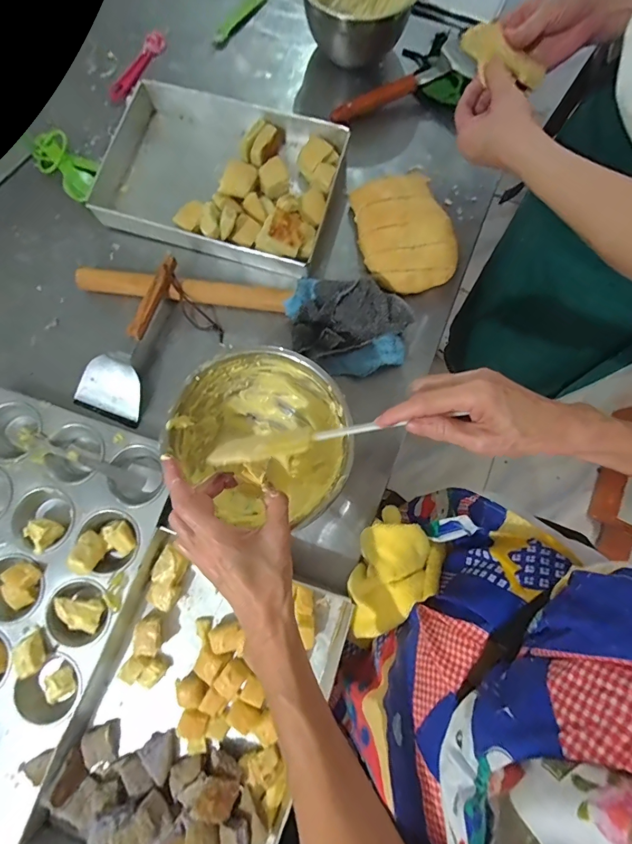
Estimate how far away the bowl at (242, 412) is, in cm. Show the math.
Edge pixels: (161, 441), (353, 441)
Real span across the view ≈ 21.8 cm
Apparent span = 353 - 161 = 192 px
Focal length ≈ 400 px
Depth = focal length · real span / apparent span = 400 · 21.8 / 192 = 45.4 cm
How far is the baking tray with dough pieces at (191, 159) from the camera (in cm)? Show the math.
Edge pixels: (108, 146), (344, 209)
Real span across the view ≈ 34.0 cm
Apparent span = √((344 - 108)² + (209 - 146)²) = 244 px
Depth = focal length · real span / apparent span = 400 · 34.0 / 244 = 55.7 cm
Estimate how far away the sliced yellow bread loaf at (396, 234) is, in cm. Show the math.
Edge pixels: (388, 176), (420, 293)
Real span across the view ≈ 16.5 cm
Apparent span = √((420 - 388)² + (293 - 176)²) = 121 px
Depth = focal length · real span / apparent span = 400 · 16.5 / 121 = 54.5 cm
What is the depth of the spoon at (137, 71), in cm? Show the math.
Edge pixels: (162, 34), (113, 102)
Real span across the view ≈ 12.8 cm
Apparent span = √((162 - 113)² + (102 - 34)²) = 84 px
Depth = focal length · real span / apparent span = 400 · 12.8 / 84 = 61.0 cm
